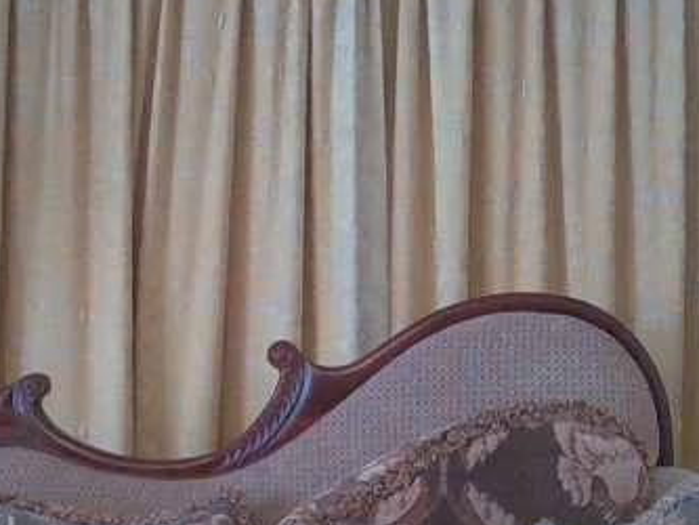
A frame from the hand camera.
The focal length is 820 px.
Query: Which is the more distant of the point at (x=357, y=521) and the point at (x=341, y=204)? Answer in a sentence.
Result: That would be the point at (x=341, y=204).
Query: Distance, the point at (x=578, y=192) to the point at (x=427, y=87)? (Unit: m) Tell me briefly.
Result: Around 0.51 metres, point to point.
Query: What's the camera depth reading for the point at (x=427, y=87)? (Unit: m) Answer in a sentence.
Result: The camera is 2.36 metres from the point at (x=427, y=87).
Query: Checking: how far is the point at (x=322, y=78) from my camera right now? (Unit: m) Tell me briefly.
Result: Depth: 2.34 metres.
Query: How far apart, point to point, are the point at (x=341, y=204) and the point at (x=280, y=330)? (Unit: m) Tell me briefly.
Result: roughly 0.38 metres
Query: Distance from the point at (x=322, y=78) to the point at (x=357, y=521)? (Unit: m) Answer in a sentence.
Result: I get 1.33 metres.
